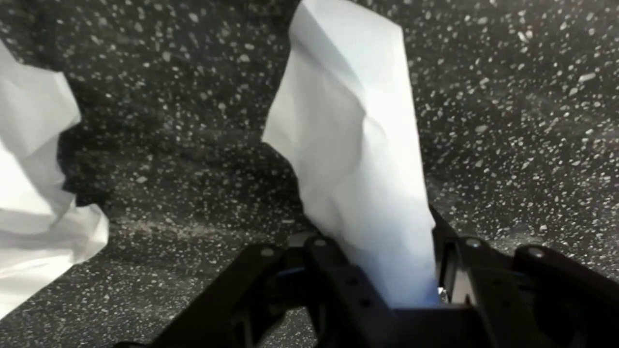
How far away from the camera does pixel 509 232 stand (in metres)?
0.194

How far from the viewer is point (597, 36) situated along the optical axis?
0.125m

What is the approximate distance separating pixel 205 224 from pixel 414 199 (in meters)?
0.118

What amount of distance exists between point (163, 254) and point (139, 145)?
79 mm

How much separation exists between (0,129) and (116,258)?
0.116 m

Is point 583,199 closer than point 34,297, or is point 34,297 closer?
point 583,199

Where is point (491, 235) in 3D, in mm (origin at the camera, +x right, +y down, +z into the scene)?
(99, 33, 195)

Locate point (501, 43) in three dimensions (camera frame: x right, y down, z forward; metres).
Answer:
(0.067, -0.047, 0.125)

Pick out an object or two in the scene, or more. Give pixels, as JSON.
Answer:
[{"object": "crumpled paper", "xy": [358, 144]}]

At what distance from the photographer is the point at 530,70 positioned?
0.435ft

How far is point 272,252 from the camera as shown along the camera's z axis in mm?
115

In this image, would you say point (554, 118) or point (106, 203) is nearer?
point (554, 118)

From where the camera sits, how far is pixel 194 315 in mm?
86

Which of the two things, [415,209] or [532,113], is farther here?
[532,113]

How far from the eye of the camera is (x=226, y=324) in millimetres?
83

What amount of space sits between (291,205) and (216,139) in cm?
5.1

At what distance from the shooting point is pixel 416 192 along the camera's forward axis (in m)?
0.115

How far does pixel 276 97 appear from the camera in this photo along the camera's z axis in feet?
0.450
